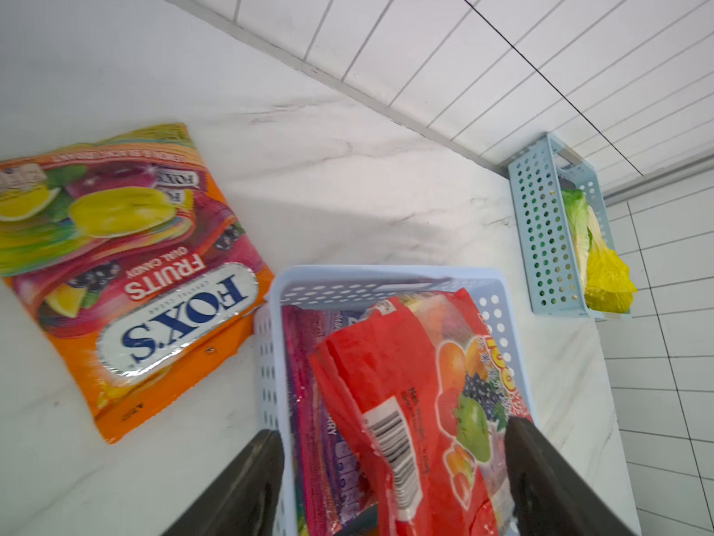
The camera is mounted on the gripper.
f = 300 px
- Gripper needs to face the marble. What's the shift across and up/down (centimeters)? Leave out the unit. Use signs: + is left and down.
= [3.5, -1.0]
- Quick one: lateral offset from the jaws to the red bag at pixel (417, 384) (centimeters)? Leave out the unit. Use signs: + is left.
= -2.5
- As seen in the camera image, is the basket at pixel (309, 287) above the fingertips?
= yes
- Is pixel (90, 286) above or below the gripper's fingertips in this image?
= above
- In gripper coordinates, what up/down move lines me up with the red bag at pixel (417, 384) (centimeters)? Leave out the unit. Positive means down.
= 4.8
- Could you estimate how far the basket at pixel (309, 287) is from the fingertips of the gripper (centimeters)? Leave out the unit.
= 12.2
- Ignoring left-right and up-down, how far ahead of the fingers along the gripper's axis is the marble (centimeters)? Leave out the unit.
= 27.2
